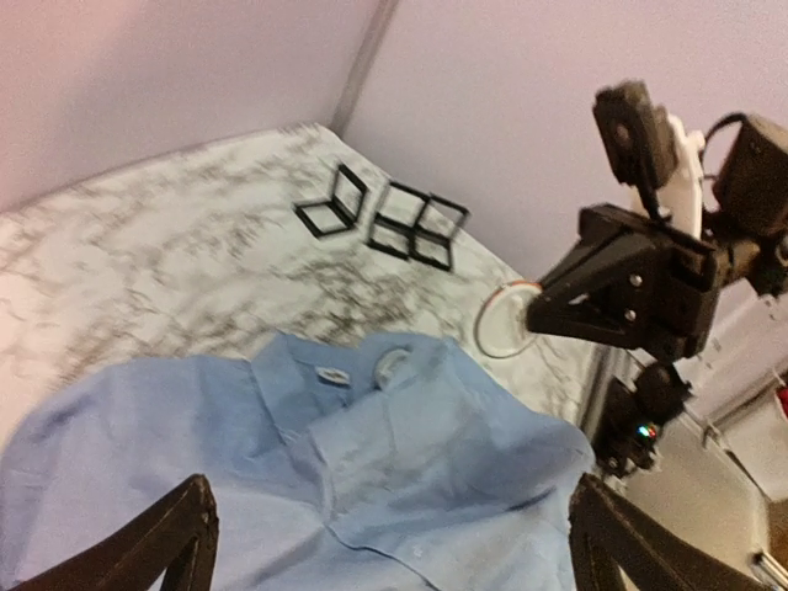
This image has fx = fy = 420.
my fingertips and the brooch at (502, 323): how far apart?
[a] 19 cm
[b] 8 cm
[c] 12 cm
c
